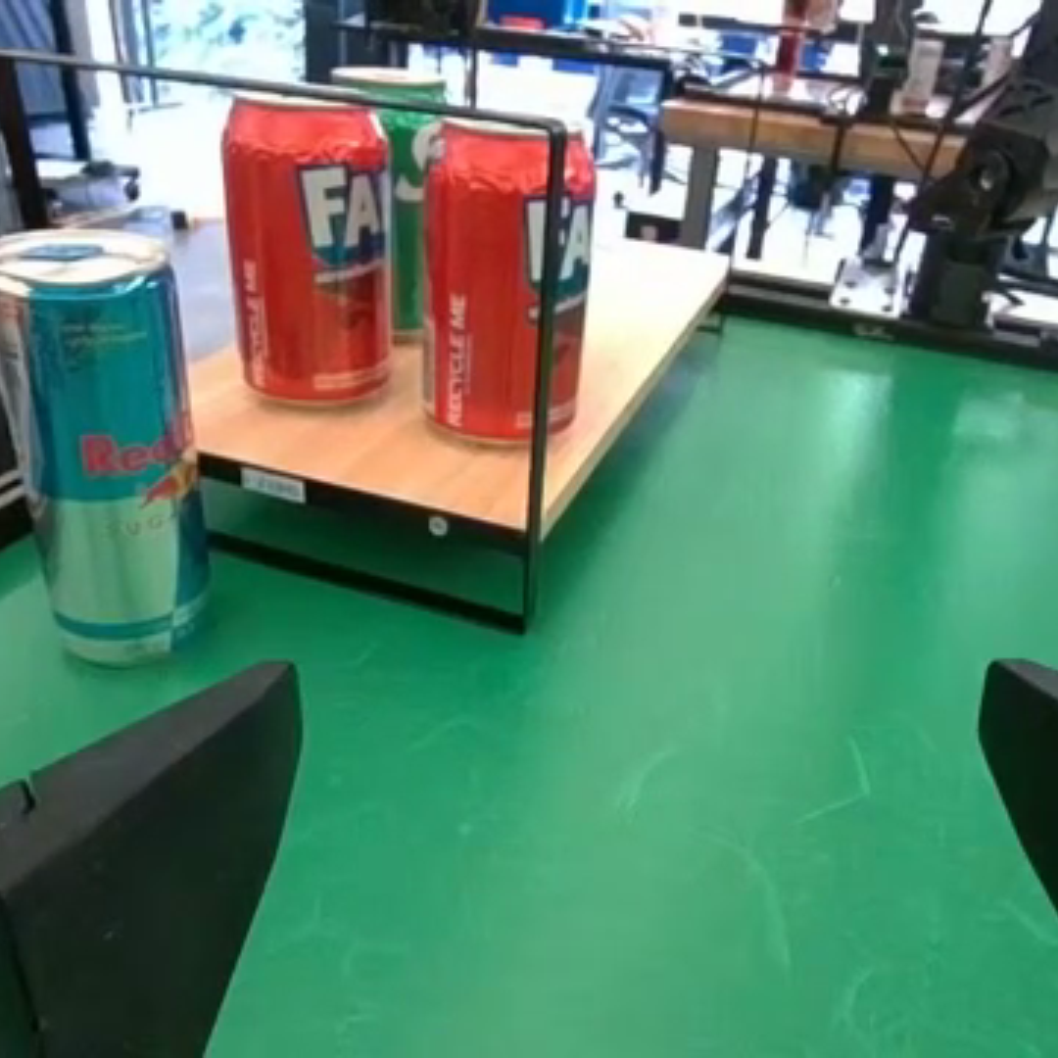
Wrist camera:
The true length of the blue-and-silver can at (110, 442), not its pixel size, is 14.2 cm.
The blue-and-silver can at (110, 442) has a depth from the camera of 28.7 cm.
